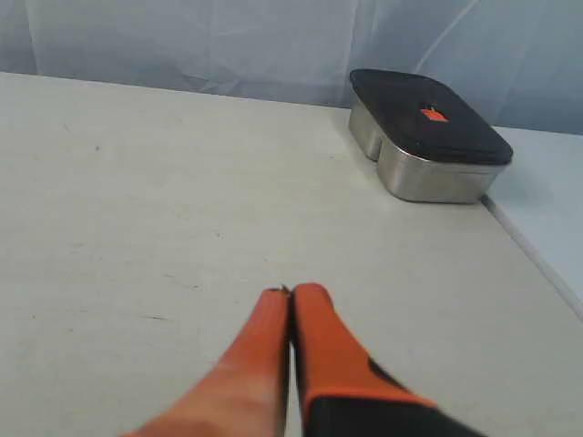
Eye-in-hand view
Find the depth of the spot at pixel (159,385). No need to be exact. Roughly 11 inches from the viewpoint.
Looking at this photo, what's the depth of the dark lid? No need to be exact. Maybe 19 inches.
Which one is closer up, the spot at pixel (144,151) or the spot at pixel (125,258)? The spot at pixel (125,258) is the nearer one.
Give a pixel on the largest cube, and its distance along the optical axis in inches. I can't tell, because I don't see any largest cube.
